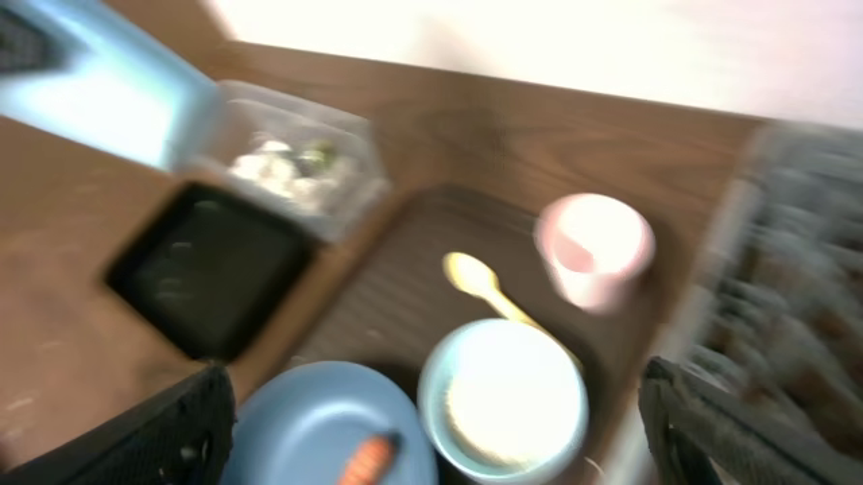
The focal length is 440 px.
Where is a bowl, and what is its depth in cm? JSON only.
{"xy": [492, 341], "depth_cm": 37.1}
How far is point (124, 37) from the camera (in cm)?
21.5
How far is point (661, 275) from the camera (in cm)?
39.3
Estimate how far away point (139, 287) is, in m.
0.604
